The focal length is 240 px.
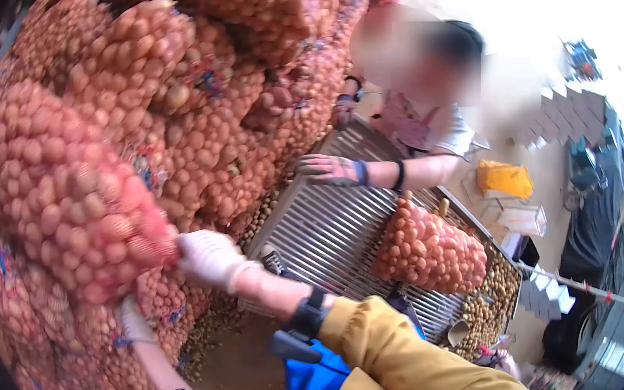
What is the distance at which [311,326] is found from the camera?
0.824ft

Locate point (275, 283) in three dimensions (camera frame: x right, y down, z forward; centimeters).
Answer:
(-4.5, 11.0, 27.9)

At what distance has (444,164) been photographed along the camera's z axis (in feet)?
1.890

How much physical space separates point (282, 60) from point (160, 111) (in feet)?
1.475

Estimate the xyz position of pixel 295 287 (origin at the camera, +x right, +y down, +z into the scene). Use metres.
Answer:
(-0.021, 0.115, 0.279)

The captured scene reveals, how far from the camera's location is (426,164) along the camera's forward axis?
1.847 ft

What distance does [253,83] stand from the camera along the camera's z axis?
77.3 cm

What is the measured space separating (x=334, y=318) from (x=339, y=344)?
37 mm

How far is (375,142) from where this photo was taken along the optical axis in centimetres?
112.2

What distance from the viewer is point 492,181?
5.851 ft

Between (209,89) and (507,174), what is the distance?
218.9cm

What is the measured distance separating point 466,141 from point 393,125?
13.29 inches

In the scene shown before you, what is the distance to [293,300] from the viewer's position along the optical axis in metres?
0.263

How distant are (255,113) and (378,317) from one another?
870 mm

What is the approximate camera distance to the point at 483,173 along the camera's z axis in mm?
1856

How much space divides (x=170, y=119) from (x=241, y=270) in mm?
607

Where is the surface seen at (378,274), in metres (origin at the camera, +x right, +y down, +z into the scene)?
(0.317, 0.387, 1.073)

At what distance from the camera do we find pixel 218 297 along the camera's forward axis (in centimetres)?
178.8
